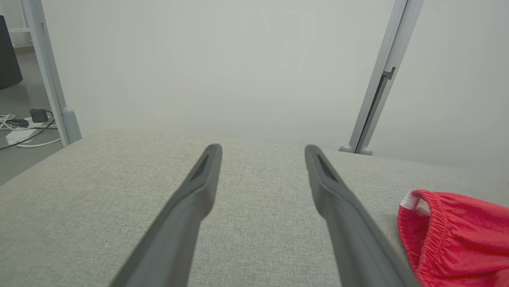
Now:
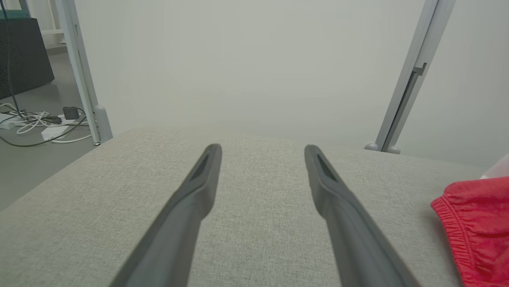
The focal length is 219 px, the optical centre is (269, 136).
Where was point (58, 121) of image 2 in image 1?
[25, 124]
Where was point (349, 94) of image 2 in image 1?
[322, 98]
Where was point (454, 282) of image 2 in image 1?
hidden
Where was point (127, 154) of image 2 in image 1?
[88, 158]
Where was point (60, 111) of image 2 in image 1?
[28, 114]
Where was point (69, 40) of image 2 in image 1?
[36, 39]
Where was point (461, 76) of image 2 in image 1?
[427, 80]
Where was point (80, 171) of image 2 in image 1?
[37, 176]
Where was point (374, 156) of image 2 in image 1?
[342, 157]
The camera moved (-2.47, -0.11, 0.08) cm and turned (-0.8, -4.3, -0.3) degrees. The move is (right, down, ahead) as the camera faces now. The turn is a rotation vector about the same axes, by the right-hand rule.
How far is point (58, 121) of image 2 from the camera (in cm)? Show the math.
Match in image 1: (25, 124)
Lens distortion: too large to triangulate
Depth by eye ≈ 116.7 cm
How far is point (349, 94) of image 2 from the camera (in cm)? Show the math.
Match in image 1: (322, 98)
Lens distortion: small
Corrected for the turn = (322, 98) rotated by (0.8, 4.3, 0.3) degrees = (340, 94)
Disparity in x = 340 - 349 = -9 px, too small to triangulate
Depth by eye ≈ 65.4 cm
